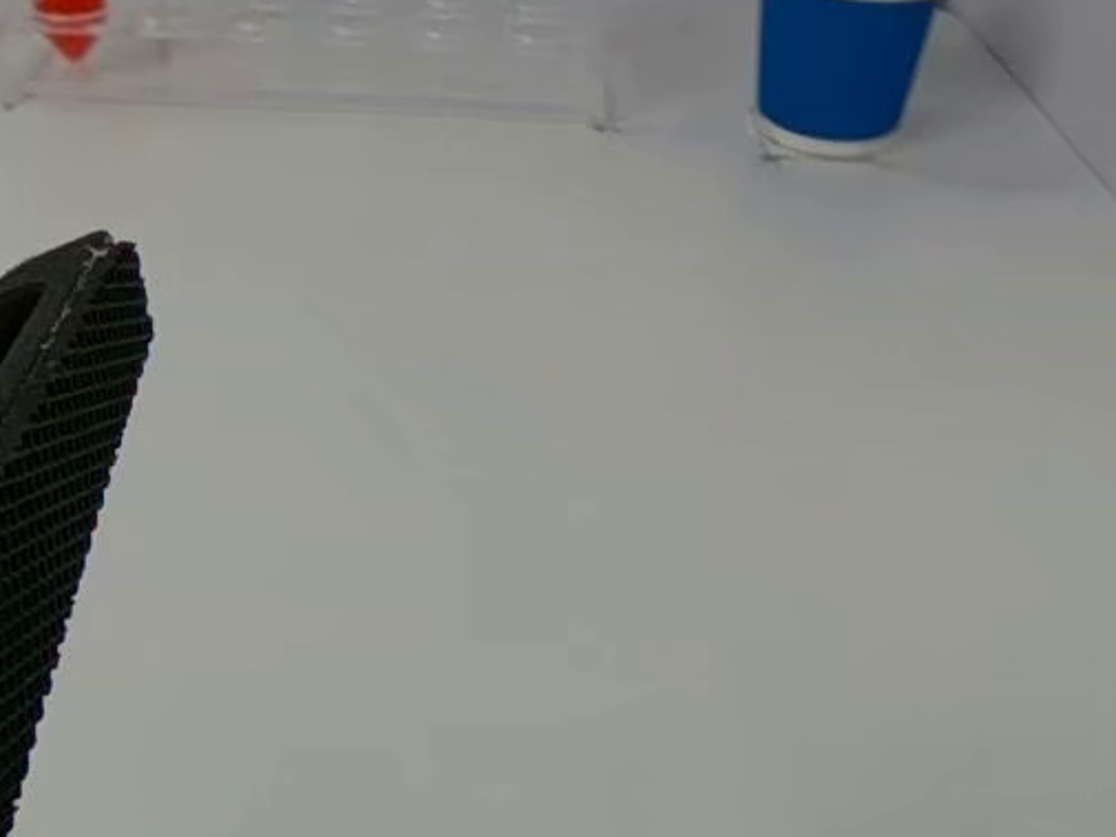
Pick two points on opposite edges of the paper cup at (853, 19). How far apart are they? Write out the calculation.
True size ≈ 6.3 cm
Edges: (760, 17), (931, 21)
Size in pixels = √((931 − 760)² + (21 − 17)²) = 171 px
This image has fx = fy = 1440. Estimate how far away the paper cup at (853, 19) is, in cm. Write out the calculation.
Depth = focal length × true size / size in pixels = 1440 × 6.3 / 171 = 53.1 cm
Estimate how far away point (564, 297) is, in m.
0.46
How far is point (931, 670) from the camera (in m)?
0.33
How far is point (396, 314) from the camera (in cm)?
44.3
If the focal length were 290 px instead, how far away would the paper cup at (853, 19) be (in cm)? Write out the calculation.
Depth = focal length × true size / size in pixels = 290 × 6.3 / 171 = 10.7 cm
